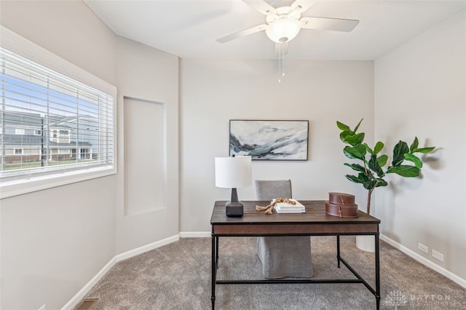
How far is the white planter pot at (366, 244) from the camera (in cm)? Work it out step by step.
Endpoints: (355, 244), (374, 244)
Actual size ≈ 26.8 cm
Apparent size = 374 - 355 = 19 px
Focal length ≈ 200 px
Depth = focal length × actual size / apparent size = 200 × 26.8 / 19 = 282.1 cm
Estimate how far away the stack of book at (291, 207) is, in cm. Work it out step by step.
Endpoints: (273, 207), (305, 207)
Actual size ≈ 30.0 cm
Apparent size = 305 - 273 = 32 px
Depth = focal length × actual size / apparent size = 200 × 30.0 / 32 = 187.5 cm
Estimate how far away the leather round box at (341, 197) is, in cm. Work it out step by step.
Endpoints: (328, 197), (355, 199)
Actual size ≈ 24.6 cm
Apparent size = √((355 - 328)² + (199 - 197)²) = 27 px
Depth = focal length × actual size / apparent size = 200 × 24.6 / 27 = 182.2 cm
